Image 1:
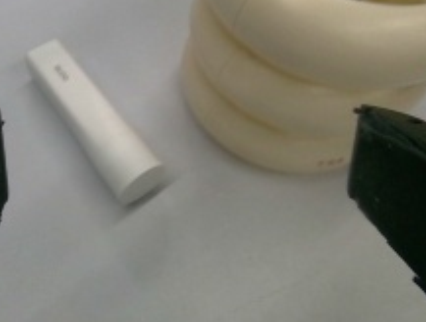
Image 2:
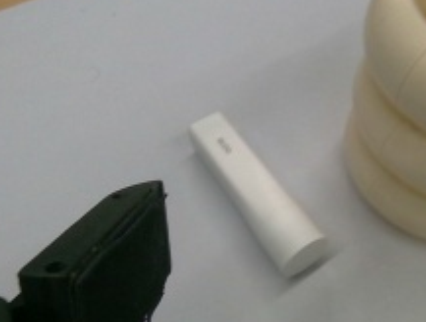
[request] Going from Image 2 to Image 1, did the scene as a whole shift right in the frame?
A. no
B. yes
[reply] A.
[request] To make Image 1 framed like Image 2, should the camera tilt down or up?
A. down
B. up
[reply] B.
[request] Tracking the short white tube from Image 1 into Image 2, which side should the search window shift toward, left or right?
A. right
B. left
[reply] A.
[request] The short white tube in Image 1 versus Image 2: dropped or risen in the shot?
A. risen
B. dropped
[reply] A.
